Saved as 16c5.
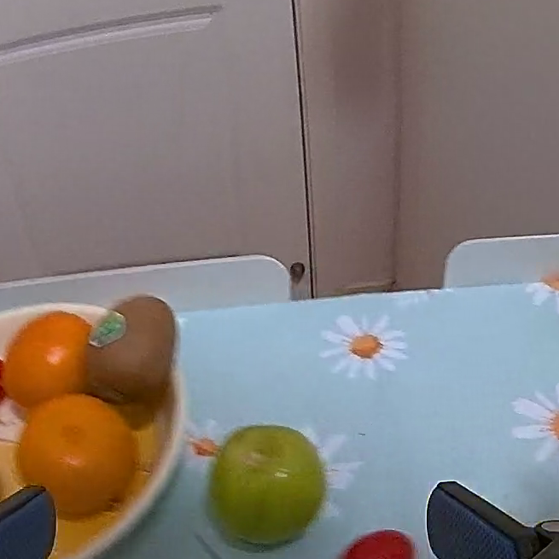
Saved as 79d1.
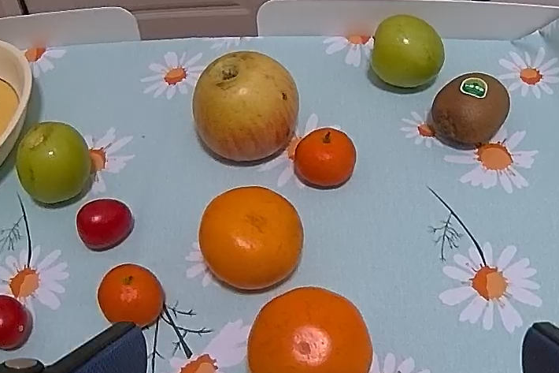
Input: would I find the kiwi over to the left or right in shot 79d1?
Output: right
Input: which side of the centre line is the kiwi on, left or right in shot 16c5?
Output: left
